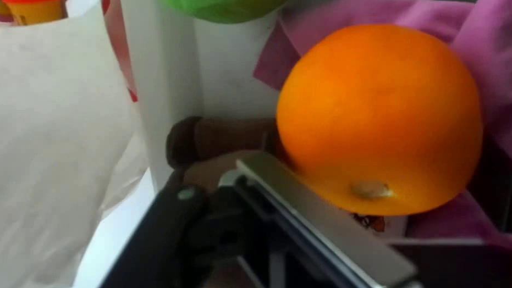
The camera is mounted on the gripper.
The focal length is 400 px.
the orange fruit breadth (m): 0.068
